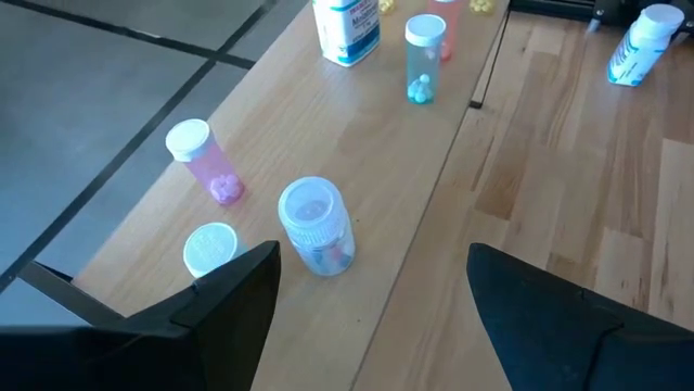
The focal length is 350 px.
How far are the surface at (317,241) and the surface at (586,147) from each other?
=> Around 0.39m, point to point.
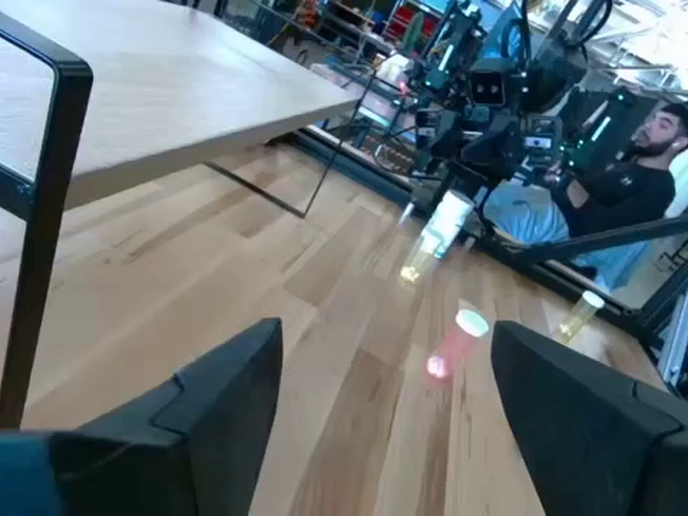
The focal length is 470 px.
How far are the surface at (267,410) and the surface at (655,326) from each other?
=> Around 0.79m, point to point.
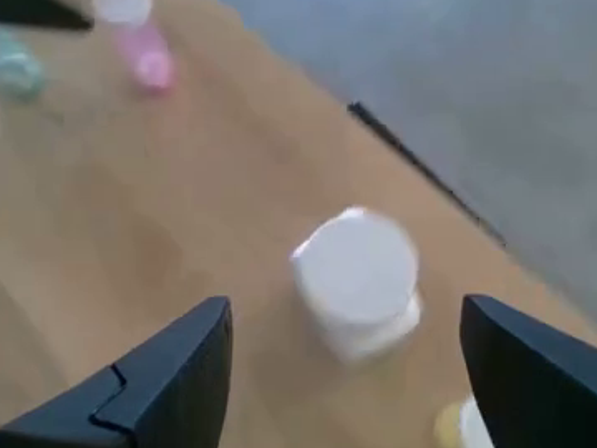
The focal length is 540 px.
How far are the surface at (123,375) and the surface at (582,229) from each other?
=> Around 1.43m, point to point.
